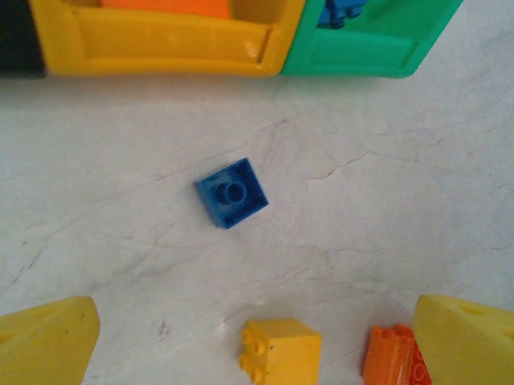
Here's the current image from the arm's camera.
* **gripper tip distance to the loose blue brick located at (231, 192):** 0.102 m
